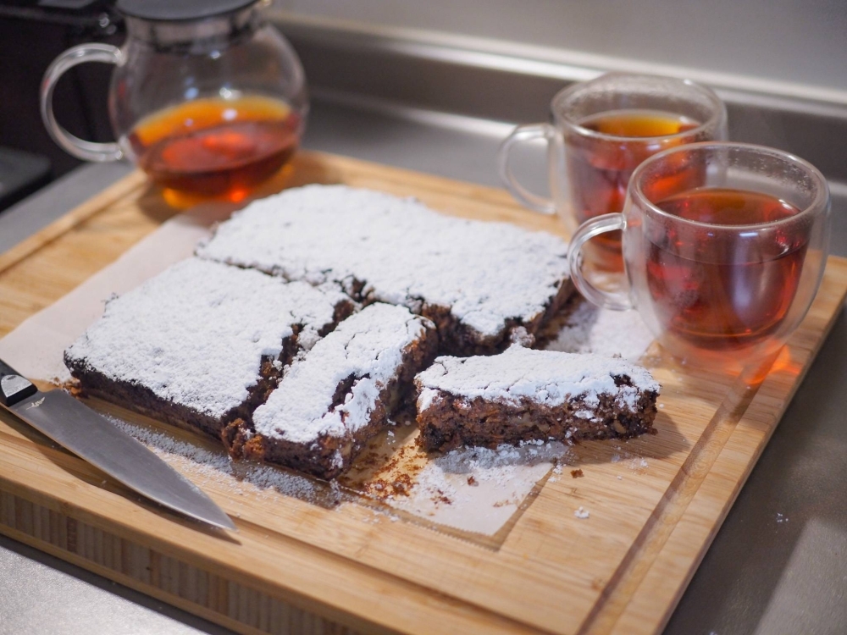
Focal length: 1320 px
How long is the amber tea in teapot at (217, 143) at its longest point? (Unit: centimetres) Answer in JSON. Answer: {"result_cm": 9.3}
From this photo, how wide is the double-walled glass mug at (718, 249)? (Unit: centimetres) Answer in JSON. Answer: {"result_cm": 11.8}
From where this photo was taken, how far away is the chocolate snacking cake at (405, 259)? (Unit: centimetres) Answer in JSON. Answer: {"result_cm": 67.4}
